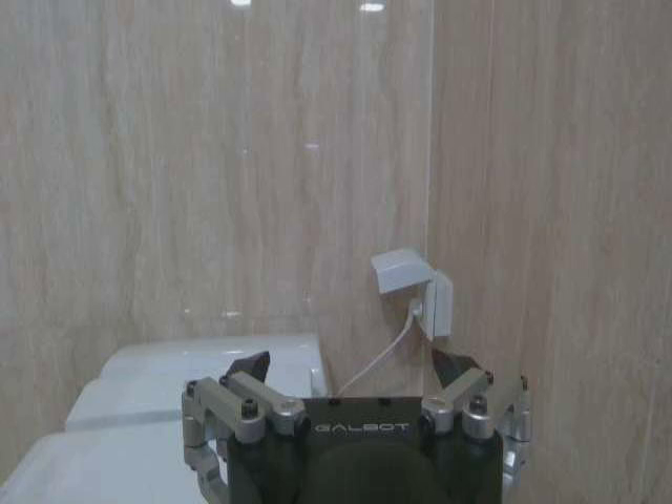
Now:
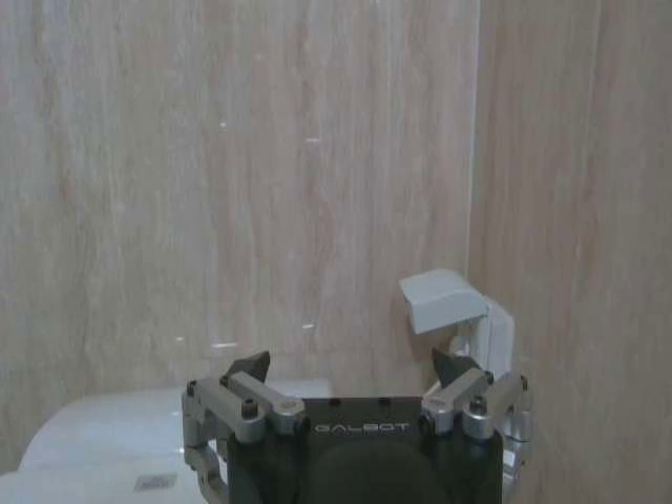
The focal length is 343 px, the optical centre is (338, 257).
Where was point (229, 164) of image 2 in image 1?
[242, 169]
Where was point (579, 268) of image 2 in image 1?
[483, 240]
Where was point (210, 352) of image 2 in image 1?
[226, 314]
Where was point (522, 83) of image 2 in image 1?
[455, 110]
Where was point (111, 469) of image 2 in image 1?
[165, 379]
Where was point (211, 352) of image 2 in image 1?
[227, 314]
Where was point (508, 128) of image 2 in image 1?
[448, 143]
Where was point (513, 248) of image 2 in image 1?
[451, 230]
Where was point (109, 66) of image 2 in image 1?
[154, 97]
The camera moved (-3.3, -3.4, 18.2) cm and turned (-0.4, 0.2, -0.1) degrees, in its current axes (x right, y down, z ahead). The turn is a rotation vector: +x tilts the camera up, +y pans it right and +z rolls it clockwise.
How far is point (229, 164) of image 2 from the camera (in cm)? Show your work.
Same point in image 1: (242, 169)
Lens distortion: small, but non-square pixels can throw off triangulation
Depth ≈ 56.8 cm
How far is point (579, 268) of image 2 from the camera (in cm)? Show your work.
Same point in image 1: (483, 240)
Lens distortion: small
Without the rotation = (483, 240) rotated by (0.4, -0.2, 0.1) degrees = (482, 238)
Disparity in x = 482 − 579 = -97 px
Pixels from centre = 482 − 338 = 144 px
Depth = (focal length × move right − pixels from centre × move ahead) / disparity = (343 × (-3.3) − 144 × 18.2) / (-97) = (-1131.9 − 2620.8) / (-97) = -3752.7 / (-97) = 38.7 cm
